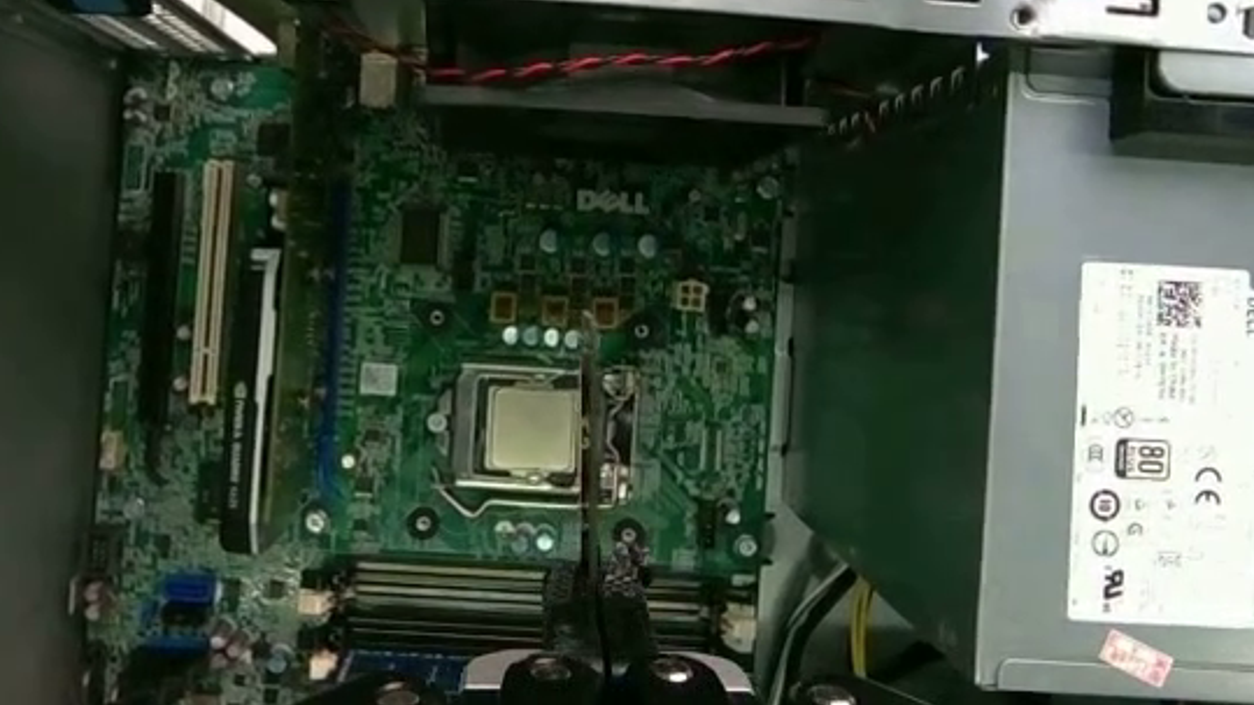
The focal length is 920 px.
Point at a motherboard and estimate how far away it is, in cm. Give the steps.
Pixel: (354, 305)
Endpoints: (107, 379), (765, 445)
Apparent span = sqrt((765 - 107)^2 + (445 - 379)^2) = 661 px
Actual span ≈ 24.2 cm
Distance from the camera = focal length * actual span / apparent span = 920 * 24.2 / 661 = 33.7 cm
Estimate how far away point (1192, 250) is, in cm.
20.0
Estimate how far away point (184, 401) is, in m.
0.33
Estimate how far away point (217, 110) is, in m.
0.34
